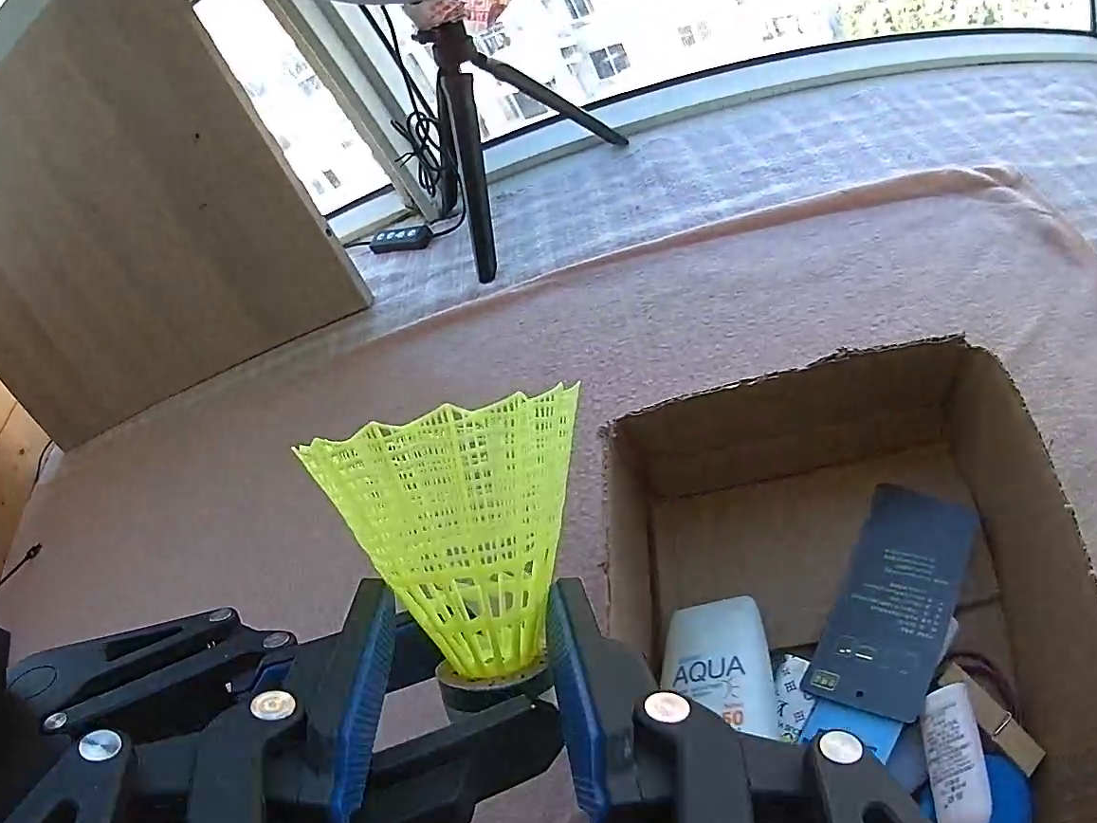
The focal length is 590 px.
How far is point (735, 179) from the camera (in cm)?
37.2
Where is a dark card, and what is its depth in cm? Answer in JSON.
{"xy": [888, 623], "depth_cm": 16.6}
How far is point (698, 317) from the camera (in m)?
0.32
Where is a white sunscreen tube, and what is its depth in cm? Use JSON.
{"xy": [714, 645], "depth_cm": 18.7}
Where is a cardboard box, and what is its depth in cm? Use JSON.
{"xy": [740, 490], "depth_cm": 24.2}
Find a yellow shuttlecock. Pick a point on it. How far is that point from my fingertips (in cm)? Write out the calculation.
Where the fingertips would meet: at (472, 605), depth ≈ 12.9 cm
Yellow shuttlecock: at (451, 499), depth ≈ 12.4 cm
Ahead = object depth − fingertip depth = 12.4 − 12.9 = -0.5 cm
Right of the fingertips ≈ -0.4 cm
Down from the fingertips ≈ -2.5 cm
Total distance = √(ahead² + right² + down²) = √((-0.5)² + (-0.4)² + (-2.5)²) = 2.6 cm
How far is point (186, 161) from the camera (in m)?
0.40
